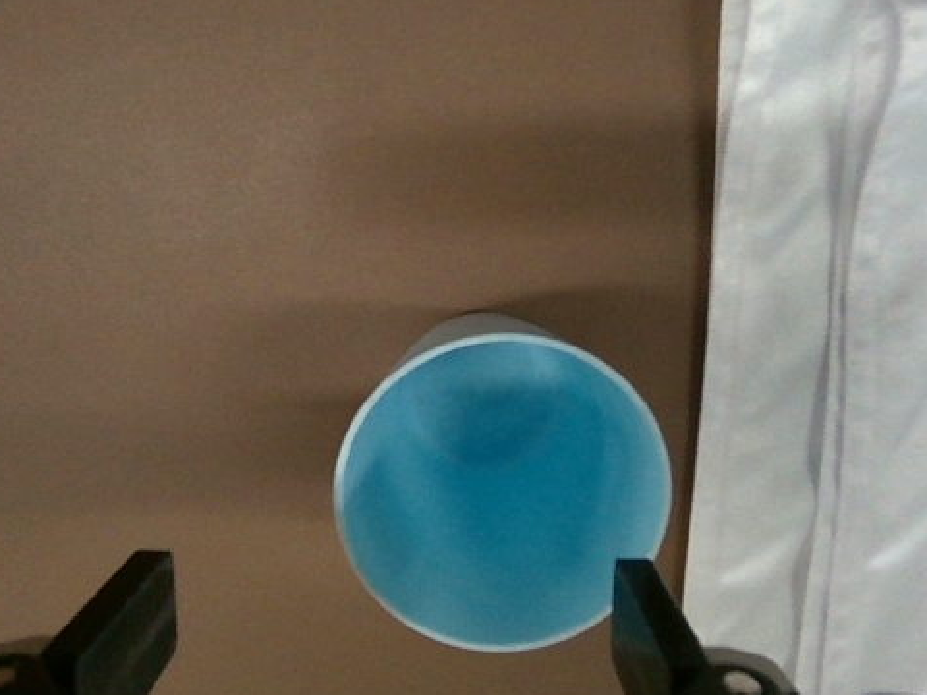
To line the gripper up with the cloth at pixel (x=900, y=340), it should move 16.1 centimeters to the right and 4.5 centimeters up.
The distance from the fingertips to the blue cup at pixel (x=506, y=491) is 8.3 centimeters.
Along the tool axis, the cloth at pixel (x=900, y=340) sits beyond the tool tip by 8.4 centimeters.
